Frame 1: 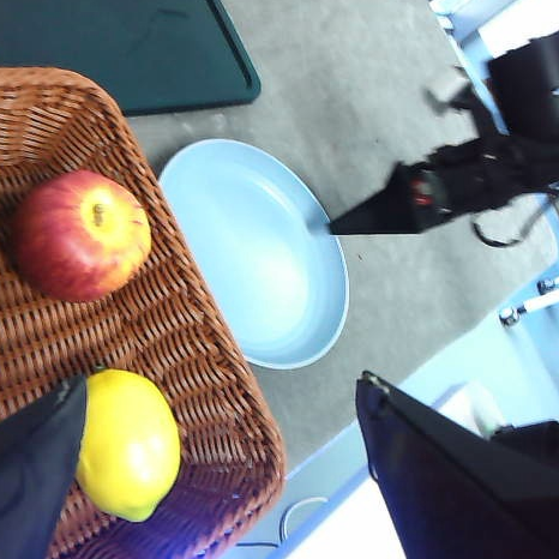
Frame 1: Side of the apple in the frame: left.
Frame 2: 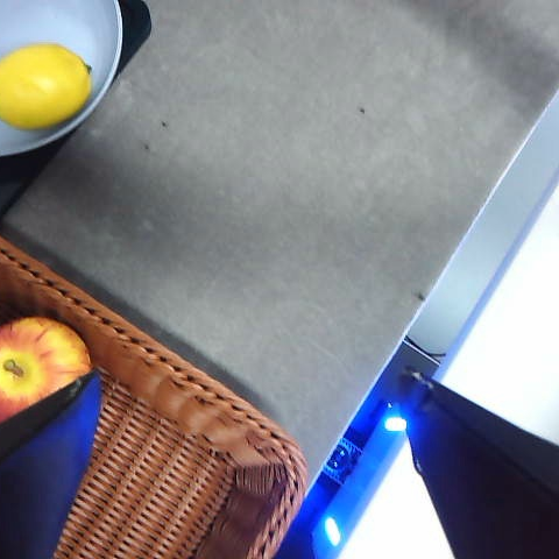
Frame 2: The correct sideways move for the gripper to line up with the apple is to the left.
